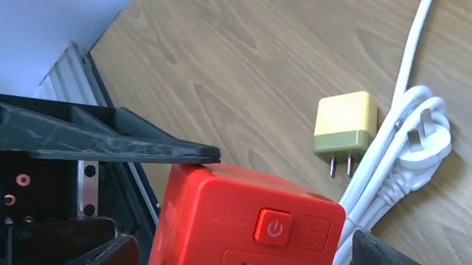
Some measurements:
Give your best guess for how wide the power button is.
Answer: 1.2 centimeters
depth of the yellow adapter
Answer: 29.5 centimeters
